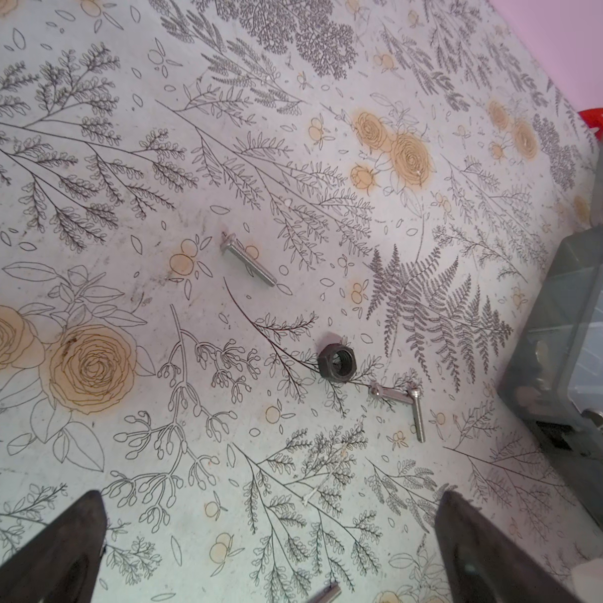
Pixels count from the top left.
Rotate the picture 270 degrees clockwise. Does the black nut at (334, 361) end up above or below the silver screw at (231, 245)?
above
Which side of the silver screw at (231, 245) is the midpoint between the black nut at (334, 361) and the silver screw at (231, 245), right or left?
right
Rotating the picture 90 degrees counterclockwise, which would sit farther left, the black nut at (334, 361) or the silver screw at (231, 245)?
the silver screw
